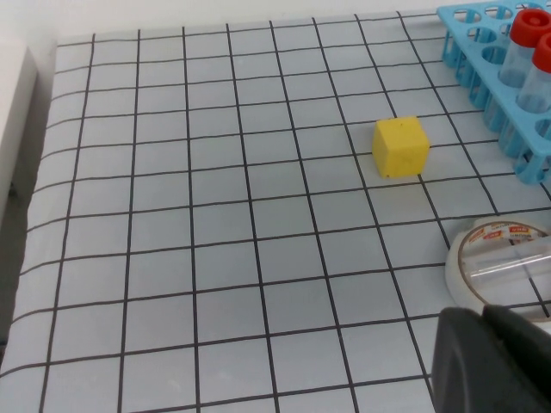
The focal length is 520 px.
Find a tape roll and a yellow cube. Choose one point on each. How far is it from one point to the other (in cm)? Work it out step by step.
Tape roll: pixel (480, 237), depth ≈ 42.3 cm
Yellow cube: pixel (400, 141), depth ≈ 45.2 cm
Offset across the image ≈ 9.9 cm
Depth offset = 45.2 - 42.3 = 2.9 cm
Straight-line distance = sqrt(offset across the image^2 + depth offset^2) = sqrt(9.9^2 + 2.9^2) = 10.3 cm
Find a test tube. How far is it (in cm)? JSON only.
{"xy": [535, 96], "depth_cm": 42.8}
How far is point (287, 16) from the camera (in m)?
0.65
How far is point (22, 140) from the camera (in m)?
0.66
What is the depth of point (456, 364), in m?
0.10
